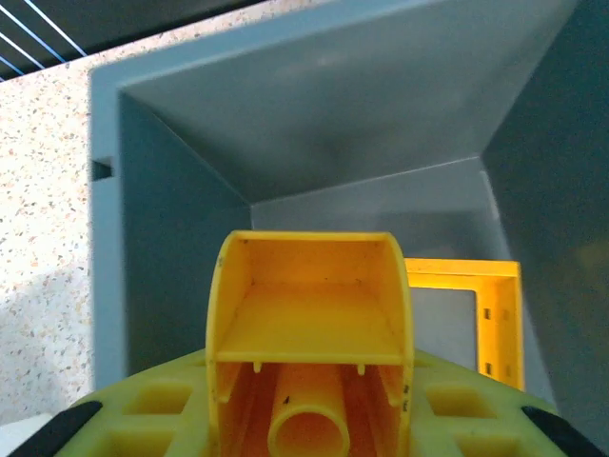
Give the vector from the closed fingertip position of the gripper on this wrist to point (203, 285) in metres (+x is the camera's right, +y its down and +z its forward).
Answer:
(-0.039, -0.013, 0.045)

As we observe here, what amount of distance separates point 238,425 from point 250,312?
20mm

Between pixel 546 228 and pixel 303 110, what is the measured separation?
0.10 m

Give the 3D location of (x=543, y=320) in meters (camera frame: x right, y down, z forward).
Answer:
(0.104, 0.040, 0.159)

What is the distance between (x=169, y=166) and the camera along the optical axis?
130mm

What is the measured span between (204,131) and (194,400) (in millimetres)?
103

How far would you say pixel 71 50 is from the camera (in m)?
0.27

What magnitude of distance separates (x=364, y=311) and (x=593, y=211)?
0.298 ft

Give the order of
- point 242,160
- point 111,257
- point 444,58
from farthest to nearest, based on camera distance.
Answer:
point 242,160
point 444,58
point 111,257

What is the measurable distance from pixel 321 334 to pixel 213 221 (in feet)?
0.36

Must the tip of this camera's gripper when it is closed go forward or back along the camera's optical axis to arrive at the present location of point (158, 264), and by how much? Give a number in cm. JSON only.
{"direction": "forward", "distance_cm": 1.8}

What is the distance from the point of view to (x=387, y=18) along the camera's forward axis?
0.10m

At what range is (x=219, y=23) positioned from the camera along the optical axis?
0.844 ft

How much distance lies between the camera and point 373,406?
70 millimetres

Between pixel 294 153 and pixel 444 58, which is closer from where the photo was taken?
pixel 444 58

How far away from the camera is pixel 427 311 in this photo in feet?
0.60

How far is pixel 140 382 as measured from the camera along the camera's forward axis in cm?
6.6

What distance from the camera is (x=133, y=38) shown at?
271 millimetres

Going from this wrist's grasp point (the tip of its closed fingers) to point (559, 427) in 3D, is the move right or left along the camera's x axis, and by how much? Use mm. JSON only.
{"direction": "right", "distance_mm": 36}

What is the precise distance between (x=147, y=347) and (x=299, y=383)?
53 mm

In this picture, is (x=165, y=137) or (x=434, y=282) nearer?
(x=165, y=137)

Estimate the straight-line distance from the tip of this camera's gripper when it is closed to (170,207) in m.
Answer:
0.07

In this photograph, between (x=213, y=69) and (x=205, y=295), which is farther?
(x=205, y=295)

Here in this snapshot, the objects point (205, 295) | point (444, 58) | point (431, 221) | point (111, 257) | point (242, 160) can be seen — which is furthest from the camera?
point (431, 221)

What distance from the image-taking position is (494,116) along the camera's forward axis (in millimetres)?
152

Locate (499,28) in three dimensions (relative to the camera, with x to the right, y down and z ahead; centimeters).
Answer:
(5.7, -5.8, 10.6)

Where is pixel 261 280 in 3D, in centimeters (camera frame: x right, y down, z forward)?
(-1.0, 1.2, 8.4)
